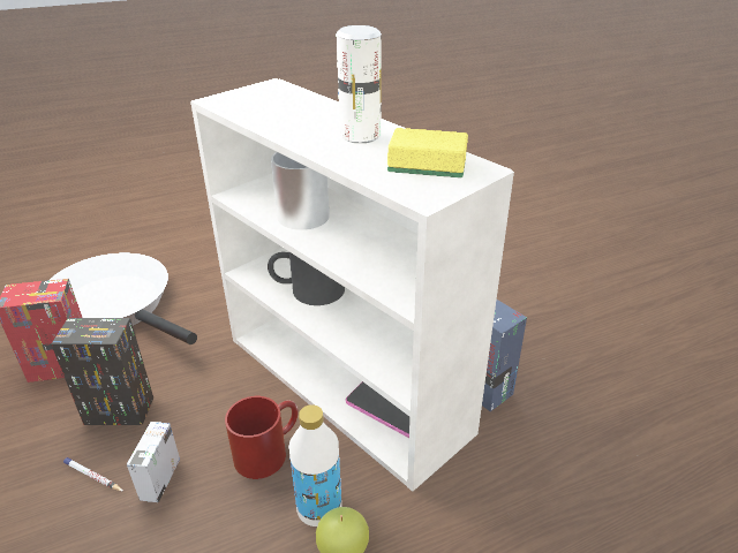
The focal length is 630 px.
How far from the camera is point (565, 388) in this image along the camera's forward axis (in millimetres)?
1084

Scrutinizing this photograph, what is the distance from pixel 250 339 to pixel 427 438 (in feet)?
1.457

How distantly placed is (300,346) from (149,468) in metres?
0.366

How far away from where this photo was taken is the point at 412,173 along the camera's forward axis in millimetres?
731

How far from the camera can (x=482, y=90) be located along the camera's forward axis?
234.2cm

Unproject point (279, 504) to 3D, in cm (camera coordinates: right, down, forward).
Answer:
(-12.8, 32.8, 90.7)

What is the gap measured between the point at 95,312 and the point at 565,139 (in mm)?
1450

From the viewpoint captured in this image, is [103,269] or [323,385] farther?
[103,269]

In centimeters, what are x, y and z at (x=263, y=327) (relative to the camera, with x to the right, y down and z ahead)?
(-20.1, 9.8, 121.0)

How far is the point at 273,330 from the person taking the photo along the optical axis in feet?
3.951

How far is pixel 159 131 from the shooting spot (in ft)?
6.630

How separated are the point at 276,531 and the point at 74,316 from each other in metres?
0.518

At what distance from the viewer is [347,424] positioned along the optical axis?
1011 mm

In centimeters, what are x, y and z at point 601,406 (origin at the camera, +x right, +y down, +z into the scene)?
(39.5, 22.1, 105.0)

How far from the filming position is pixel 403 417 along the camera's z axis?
101.0cm

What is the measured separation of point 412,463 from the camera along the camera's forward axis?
2.908 ft

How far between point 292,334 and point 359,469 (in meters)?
0.328

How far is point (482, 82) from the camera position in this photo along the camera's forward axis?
241.7 centimetres

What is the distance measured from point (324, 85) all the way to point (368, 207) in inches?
60.94
